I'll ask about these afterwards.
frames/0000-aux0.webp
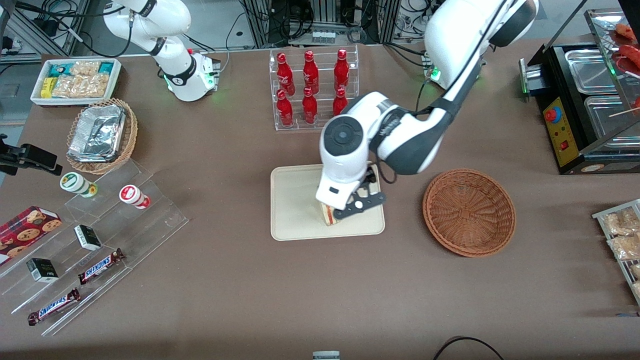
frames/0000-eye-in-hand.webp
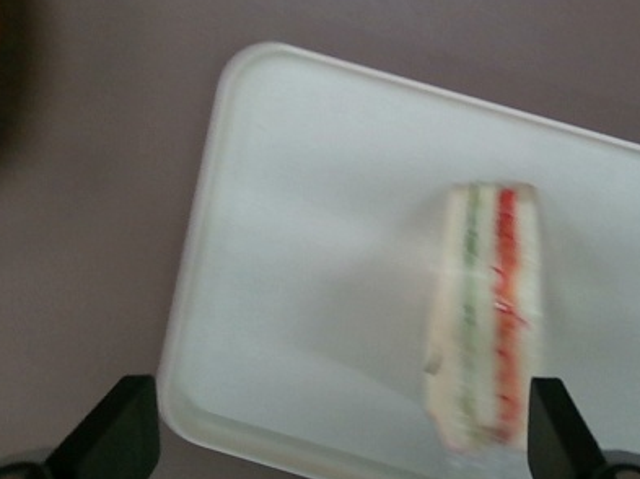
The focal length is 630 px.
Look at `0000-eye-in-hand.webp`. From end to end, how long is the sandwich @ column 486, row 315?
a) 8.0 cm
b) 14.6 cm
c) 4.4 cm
b) 14.6 cm
